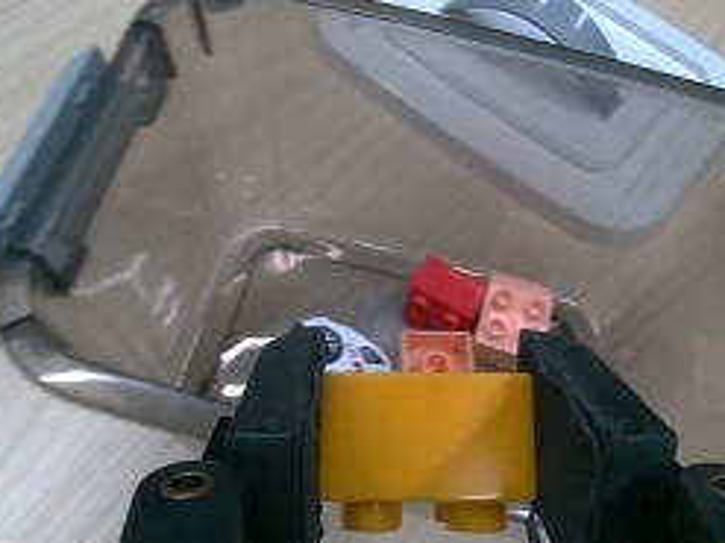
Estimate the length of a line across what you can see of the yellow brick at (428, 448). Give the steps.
Actual span: about 1.9 cm
Edge pixels: (428, 374), (428, 500)
Apparent span = 500 - 374 = 126 px
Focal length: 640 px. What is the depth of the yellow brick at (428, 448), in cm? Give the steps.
Depth = focal length * actual span / apparent span = 640 * 1.9 / 126 = 9.7 cm
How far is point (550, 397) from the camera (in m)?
0.090
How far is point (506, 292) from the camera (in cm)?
30.3
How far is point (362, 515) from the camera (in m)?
0.097
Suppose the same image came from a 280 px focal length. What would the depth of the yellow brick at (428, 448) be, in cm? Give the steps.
Depth = focal length * actual span / apparent span = 280 * 1.9 / 126 = 4.2 cm
